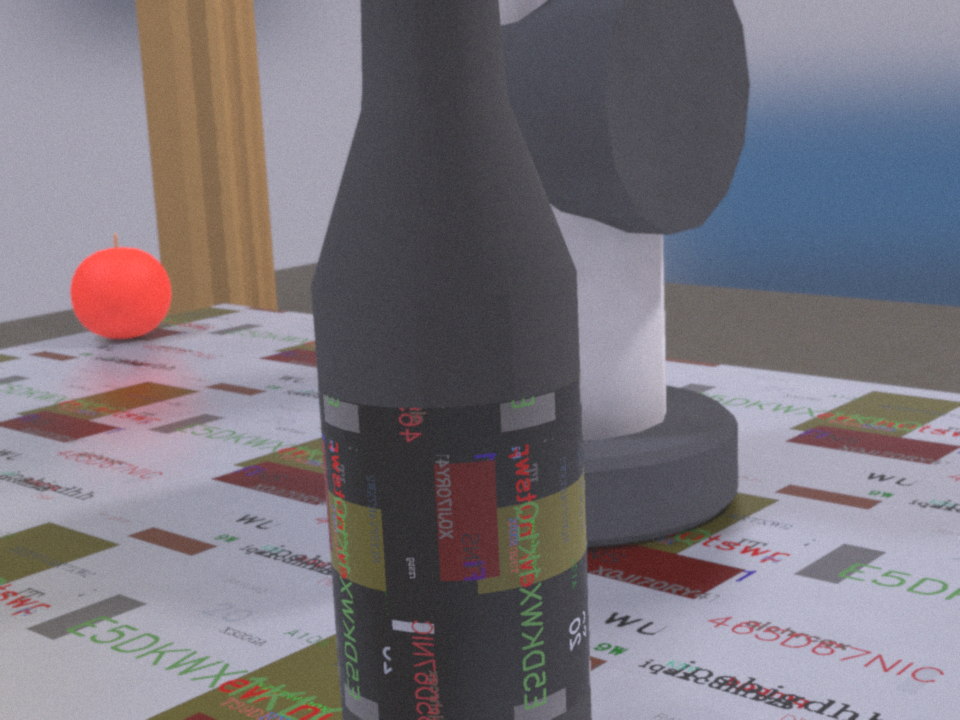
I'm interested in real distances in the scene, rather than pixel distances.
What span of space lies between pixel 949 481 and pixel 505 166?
37.1cm

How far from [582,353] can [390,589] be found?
260 mm

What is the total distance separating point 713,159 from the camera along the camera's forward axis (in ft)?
1.859

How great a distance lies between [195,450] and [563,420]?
431mm

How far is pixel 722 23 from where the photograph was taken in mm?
562

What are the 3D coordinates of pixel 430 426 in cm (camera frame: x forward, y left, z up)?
(30.1, 1.0, -1.4)

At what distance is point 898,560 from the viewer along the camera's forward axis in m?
0.520

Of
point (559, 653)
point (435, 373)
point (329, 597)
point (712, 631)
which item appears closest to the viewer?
point (435, 373)

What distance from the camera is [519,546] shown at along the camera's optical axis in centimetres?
31.0

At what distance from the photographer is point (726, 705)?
41.4 centimetres

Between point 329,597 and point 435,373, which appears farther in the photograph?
point 329,597

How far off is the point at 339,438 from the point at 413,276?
0.042 metres

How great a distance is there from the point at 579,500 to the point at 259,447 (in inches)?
16.14

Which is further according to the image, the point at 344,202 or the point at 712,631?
the point at 712,631

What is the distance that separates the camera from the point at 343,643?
0.330 m

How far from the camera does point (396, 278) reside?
0.298 metres

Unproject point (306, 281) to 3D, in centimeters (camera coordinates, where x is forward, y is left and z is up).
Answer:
(645.1, 77.9, 35.3)

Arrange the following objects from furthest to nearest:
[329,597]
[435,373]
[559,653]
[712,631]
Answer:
[329,597]
[712,631]
[559,653]
[435,373]

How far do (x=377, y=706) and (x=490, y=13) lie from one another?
6.07 inches

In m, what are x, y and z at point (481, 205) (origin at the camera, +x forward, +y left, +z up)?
(0.300, 0.000, 0.032)

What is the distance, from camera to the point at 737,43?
0.573 m

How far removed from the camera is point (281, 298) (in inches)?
237.23

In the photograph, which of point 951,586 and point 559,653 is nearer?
point 559,653
